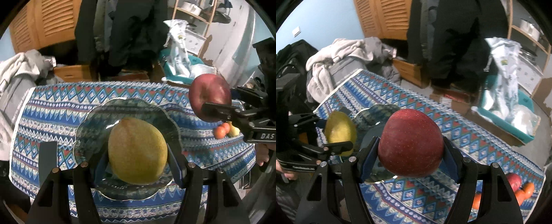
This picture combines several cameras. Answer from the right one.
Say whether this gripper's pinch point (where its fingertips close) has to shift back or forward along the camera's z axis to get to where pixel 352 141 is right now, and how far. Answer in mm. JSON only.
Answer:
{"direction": "forward", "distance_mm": 26}

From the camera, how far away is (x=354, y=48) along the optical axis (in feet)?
1.55

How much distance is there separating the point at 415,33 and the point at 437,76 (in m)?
0.26

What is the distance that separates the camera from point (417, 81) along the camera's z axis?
33.69 inches

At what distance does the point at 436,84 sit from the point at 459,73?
11.23 inches

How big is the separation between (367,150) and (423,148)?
49mm

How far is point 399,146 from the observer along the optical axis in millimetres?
78

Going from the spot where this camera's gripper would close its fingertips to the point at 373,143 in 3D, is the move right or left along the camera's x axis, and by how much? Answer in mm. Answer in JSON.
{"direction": "left", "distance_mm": 35}

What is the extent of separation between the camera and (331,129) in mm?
139

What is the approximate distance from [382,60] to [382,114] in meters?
0.58

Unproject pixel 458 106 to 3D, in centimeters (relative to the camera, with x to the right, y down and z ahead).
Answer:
(30.2, -3.0, 60.7)

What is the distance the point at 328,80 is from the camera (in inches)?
16.73

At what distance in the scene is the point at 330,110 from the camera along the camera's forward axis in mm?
416

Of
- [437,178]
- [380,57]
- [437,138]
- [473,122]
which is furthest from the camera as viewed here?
[380,57]

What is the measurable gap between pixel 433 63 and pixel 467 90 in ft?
1.25

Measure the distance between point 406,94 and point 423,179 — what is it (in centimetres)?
28.7

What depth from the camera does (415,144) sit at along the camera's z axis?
0.08m

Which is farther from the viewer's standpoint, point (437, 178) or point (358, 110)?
point (358, 110)

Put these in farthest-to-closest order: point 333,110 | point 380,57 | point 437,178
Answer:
point 380,57 → point 333,110 → point 437,178

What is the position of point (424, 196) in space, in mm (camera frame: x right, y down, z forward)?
(37, 207, 196)

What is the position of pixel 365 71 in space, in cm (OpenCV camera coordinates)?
(-24.3, -22.6, 52.9)

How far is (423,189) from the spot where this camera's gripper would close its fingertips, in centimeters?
17.3

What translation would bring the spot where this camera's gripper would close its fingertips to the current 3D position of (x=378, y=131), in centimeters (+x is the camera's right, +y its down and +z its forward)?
(-10.0, 3.0, 20.1)

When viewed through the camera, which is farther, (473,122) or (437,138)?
(473,122)

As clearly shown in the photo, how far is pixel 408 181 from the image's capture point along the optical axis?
8.43 inches

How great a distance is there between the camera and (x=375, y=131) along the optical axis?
1.090 feet

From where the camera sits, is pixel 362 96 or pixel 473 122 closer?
pixel 473 122
